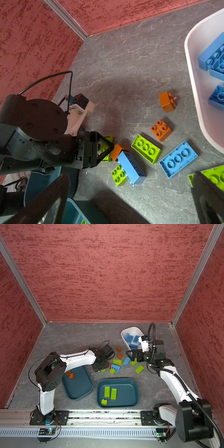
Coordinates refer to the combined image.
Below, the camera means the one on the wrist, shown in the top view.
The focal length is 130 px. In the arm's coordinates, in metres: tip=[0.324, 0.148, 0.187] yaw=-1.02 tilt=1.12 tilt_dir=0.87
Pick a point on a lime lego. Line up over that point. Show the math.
Lime lego: at (223, 177)
Spot straight below the gripper: (182, 185)
Error right in the image ≈ 0.064 m
Error up in the image ≈ 0.008 m
Image right, in the arm's axes = (cos(yaw), sin(yaw)) = (cos(-1.02), sin(-1.02)) = (0.523, -0.852)
Image up, in the arm's axes = (-sin(yaw), cos(yaw)) = (0.852, 0.523)
Move = error right * image right + error up * image up = 0.064 * (0.523, -0.852) + 0.008 * (0.852, 0.523) = (0.040, -0.050) m
New position = tip + move = (0.324, 0.148) + (0.040, -0.050) = (0.364, 0.098) m
Length of the move = sqrt(0.040^2 + (-0.050)^2) = 0.064 m
Lined up before moving (within 0.02 m)? 0.064 >= 0.02, so no
